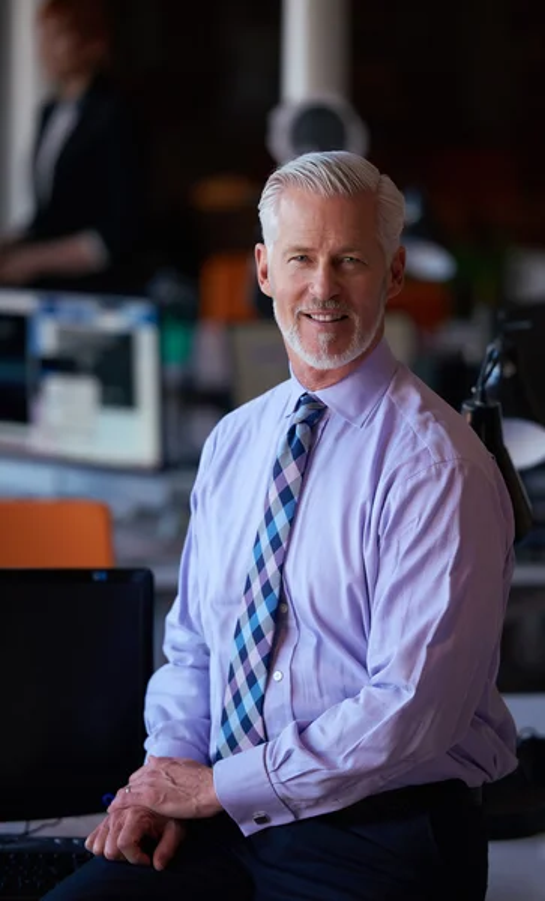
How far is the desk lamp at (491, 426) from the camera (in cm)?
341.2
